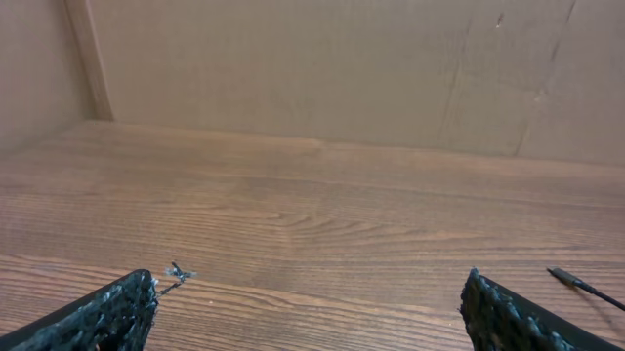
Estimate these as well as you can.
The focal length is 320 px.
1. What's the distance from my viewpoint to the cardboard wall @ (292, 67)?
0.58m.
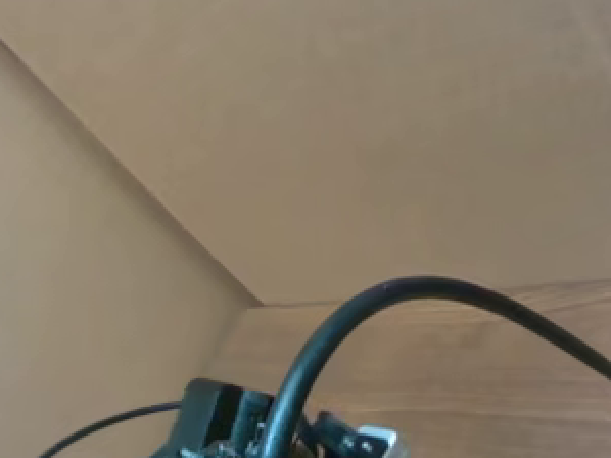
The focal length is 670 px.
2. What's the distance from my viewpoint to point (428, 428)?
0.75m.
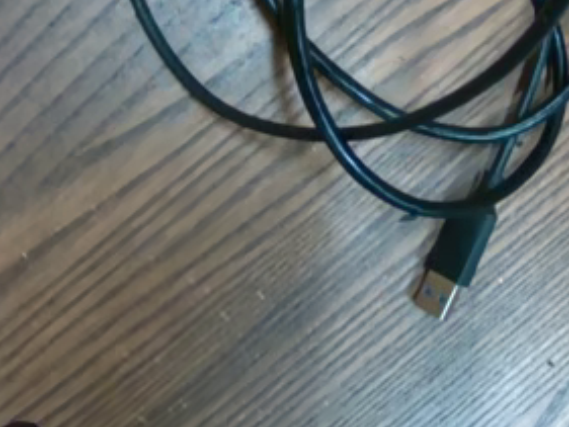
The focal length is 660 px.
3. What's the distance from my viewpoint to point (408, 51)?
0.20m.
